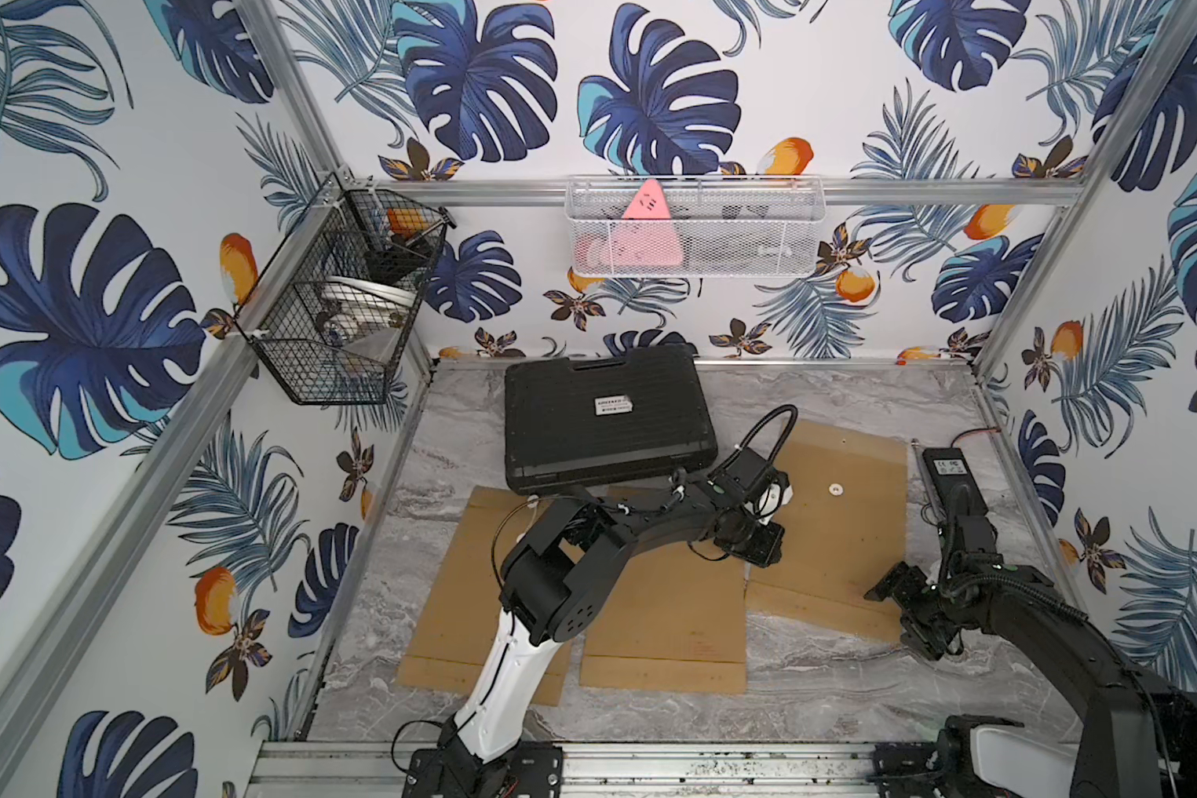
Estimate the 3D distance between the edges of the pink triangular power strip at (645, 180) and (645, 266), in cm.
13.0
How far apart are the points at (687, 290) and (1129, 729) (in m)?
0.92
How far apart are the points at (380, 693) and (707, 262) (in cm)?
79.7
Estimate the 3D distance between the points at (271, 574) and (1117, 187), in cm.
136.7
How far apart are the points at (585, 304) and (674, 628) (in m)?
0.65
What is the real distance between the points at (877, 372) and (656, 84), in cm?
70.6
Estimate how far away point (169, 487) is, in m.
0.60
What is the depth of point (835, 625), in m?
0.90
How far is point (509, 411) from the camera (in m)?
1.07
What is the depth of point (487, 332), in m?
1.23
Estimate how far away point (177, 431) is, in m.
0.62
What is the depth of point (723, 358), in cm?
128.8
